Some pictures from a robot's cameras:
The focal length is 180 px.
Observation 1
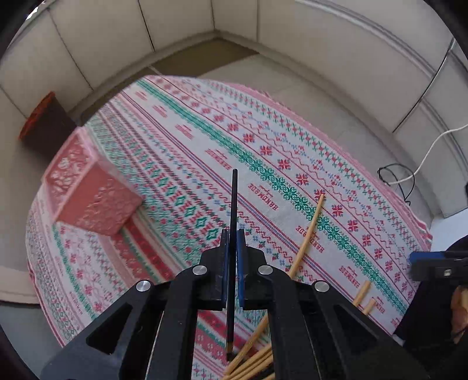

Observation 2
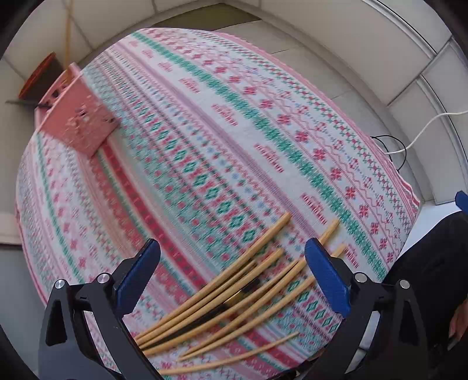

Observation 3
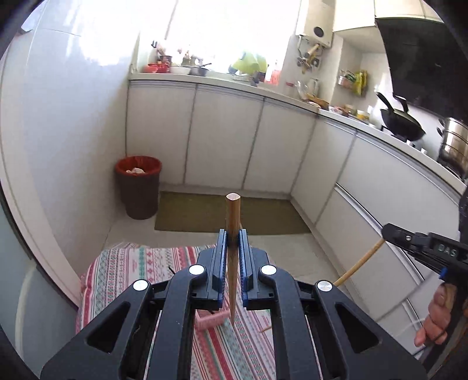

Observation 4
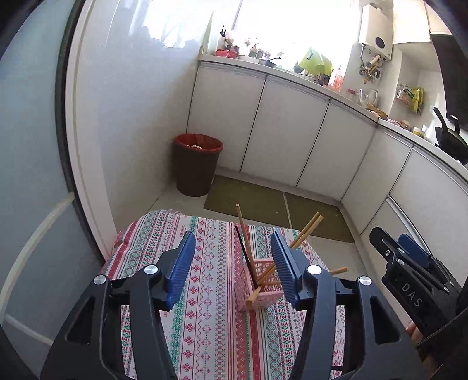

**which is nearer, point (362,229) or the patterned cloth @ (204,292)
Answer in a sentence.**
The patterned cloth @ (204,292) is nearer.

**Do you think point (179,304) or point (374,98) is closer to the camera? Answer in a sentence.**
Point (179,304) is nearer the lens.

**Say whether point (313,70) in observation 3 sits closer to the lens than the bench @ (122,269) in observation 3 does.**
No

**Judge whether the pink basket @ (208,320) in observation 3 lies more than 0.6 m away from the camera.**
No

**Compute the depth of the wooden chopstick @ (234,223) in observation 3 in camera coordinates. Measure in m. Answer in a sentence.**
I'd say 0.110 m.

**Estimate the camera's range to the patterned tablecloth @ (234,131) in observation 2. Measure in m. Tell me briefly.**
Looks like 0.185 m.

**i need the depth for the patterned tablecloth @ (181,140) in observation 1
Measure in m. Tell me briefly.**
Depth: 0.236 m.

